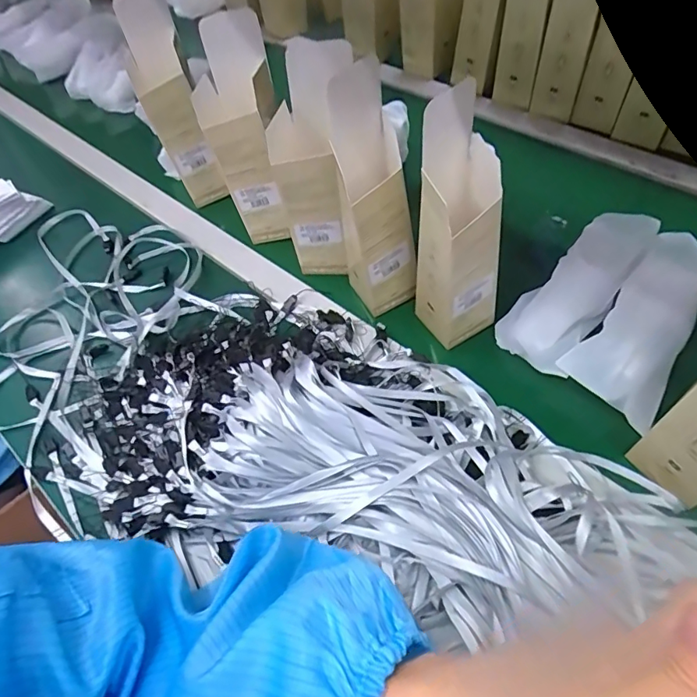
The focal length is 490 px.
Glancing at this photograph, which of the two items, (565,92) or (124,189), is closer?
(565,92)

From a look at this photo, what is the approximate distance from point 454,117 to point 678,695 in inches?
14.85

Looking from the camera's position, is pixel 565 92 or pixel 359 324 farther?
pixel 565 92

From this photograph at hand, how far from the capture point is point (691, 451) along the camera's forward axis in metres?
0.360

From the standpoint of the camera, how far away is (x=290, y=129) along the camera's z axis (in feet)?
1.563

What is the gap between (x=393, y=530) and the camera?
14.49 inches

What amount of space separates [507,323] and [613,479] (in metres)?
0.177

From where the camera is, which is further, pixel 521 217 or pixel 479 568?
pixel 521 217

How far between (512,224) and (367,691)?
70.7 centimetres

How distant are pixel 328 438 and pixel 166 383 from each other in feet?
0.599

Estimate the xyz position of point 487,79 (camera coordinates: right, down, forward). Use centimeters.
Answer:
(22.3, -43.2, 78.4)

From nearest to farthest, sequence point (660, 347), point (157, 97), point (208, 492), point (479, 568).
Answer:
point (479, 568) < point (208, 492) < point (660, 347) < point (157, 97)

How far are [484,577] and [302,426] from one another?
0.573 ft

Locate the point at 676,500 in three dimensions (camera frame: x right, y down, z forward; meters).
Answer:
(0.266, 0.123, 0.396)

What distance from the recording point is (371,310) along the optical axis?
1.809 ft

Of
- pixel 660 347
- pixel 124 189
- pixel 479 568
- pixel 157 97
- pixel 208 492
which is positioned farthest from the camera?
pixel 124 189

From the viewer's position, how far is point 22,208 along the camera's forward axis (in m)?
0.718

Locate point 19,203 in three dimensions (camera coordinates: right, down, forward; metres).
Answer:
(-0.477, -0.209, 0.709)

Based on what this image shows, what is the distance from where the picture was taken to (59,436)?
50.3 cm

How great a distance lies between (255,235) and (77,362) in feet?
0.847

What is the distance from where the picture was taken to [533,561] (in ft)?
1.158

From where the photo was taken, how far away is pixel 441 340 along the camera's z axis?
51.1cm

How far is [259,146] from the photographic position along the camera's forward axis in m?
0.549
